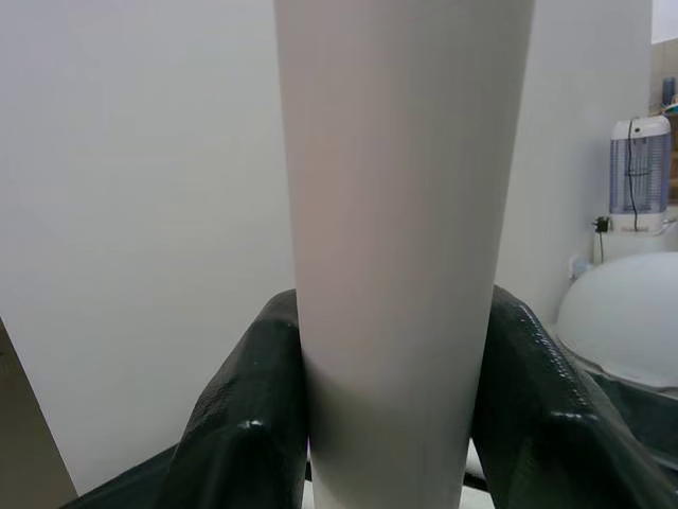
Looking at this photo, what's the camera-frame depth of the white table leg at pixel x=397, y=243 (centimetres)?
About 5.6 centimetres.

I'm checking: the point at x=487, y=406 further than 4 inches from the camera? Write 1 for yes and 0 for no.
0

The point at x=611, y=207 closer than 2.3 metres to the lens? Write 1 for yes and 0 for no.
1

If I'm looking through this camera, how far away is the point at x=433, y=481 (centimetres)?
About 7.2 centimetres.

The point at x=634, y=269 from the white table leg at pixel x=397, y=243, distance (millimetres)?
About 992 millimetres.

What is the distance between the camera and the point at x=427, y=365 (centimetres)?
About 6.2 centimetres.

